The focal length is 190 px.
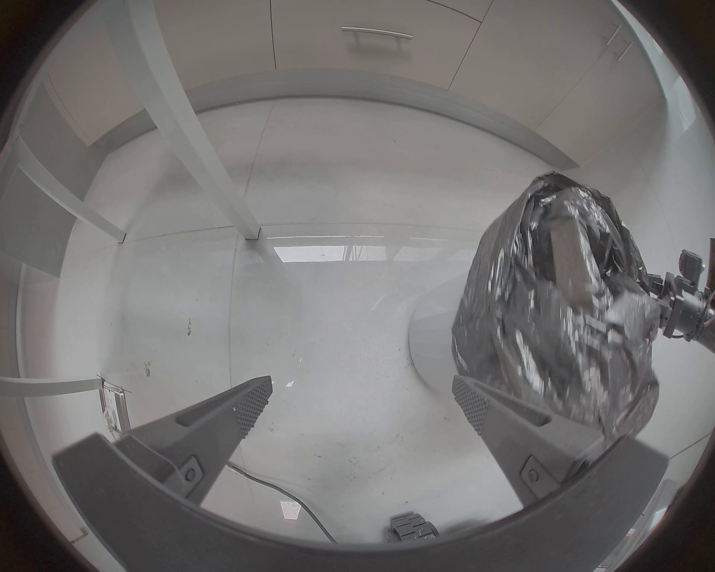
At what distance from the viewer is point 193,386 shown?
0.781 feet

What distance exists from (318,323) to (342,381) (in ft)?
0.320

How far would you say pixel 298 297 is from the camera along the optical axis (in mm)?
301

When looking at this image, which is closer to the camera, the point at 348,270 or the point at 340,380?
the point at 340,380

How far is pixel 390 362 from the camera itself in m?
0.297

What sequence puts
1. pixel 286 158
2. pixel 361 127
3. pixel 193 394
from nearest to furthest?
pixel 193 394 < pixel 286 158 < pixel 361 127

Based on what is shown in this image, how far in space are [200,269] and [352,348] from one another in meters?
0.301

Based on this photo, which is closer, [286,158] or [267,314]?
[267,314]

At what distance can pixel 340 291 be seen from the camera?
31.3 cm

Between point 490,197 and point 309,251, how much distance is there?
47.5 centimetres

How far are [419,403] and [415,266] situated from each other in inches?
9.45

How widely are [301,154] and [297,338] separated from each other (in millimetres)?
382

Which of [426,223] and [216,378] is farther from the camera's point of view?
[426,223]

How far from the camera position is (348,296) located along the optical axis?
12.28 inches

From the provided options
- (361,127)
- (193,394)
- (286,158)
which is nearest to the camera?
(193,394)

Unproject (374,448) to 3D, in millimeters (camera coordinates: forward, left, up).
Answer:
(261, -27, -267)

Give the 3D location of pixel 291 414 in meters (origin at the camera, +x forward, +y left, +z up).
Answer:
(0.257, 0.104, -0.198)

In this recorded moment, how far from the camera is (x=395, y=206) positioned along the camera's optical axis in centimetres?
36.7

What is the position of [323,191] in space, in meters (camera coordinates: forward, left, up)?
(0.352, 0.068, 0.184)

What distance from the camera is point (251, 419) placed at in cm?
7.3

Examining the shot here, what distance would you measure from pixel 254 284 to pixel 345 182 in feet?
0.859

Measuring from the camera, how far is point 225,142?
1.156 feet

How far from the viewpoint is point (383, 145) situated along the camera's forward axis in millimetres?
404
